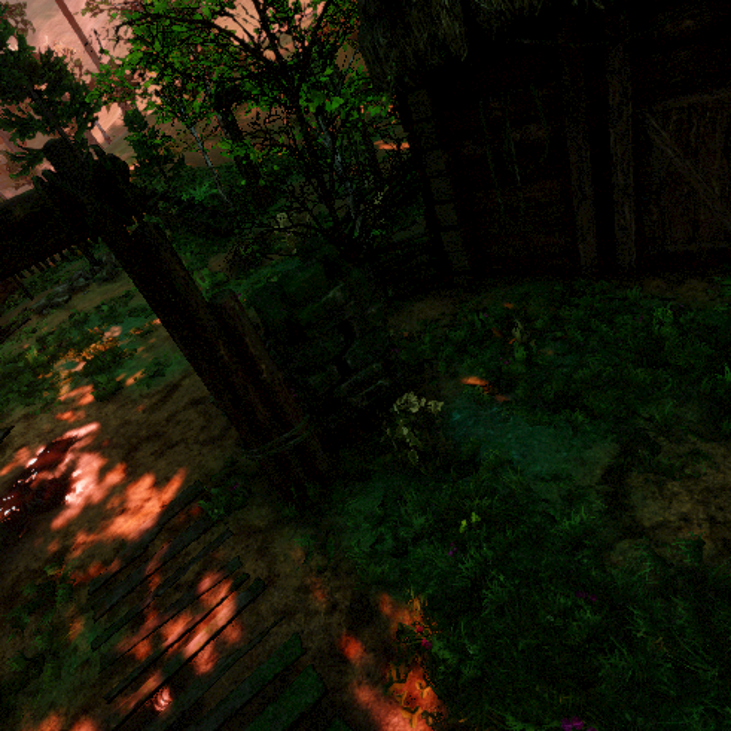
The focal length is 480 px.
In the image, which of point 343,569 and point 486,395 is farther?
point 486,395

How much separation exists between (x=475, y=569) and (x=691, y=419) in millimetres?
2363

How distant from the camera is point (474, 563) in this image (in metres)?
3.54

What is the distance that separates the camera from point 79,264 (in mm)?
18119

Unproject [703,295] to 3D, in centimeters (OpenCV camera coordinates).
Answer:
(375, -78, 534)

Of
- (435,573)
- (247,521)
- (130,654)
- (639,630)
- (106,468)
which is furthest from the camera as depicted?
(106,468)

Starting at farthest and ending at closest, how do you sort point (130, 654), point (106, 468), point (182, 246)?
point (182, 246) → point (106, 468) → point (130, 654)

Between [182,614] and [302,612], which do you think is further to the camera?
[182,614]

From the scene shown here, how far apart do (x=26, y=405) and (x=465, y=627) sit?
973 cm

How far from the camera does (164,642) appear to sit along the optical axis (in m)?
4.30

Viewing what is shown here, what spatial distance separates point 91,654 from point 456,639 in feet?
11.5

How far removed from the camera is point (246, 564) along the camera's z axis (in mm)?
4662

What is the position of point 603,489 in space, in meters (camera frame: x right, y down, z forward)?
(1.93, 1.00, 3.90)

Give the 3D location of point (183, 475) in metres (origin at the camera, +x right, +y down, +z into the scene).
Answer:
(-2.34, 1.42, 6.11)

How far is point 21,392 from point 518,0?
11059mm

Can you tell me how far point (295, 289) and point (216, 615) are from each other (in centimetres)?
306

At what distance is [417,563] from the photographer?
12.5 ft

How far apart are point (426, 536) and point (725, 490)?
227cm

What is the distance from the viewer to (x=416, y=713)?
10.5 feet

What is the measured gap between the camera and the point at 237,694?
3697 millimetres

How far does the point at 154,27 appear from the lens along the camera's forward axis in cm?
580

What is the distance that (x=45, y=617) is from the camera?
16.3ft

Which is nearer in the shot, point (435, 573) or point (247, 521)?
point (435, 573)
